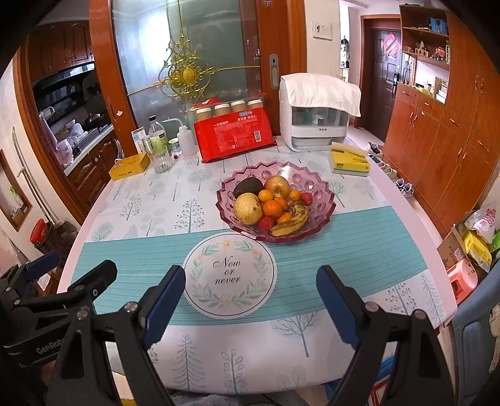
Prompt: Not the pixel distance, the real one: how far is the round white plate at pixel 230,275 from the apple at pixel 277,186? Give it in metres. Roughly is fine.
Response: About 0.24 metres

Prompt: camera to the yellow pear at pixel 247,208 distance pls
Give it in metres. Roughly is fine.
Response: About 0.40 metres

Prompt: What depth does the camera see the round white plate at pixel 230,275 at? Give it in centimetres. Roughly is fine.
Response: About 38 centimetres

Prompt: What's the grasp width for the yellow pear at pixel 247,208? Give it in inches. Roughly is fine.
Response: About 2 inches

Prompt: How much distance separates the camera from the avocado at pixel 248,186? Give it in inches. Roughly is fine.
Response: About 18 inches

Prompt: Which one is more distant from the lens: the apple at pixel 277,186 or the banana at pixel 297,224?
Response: The apple

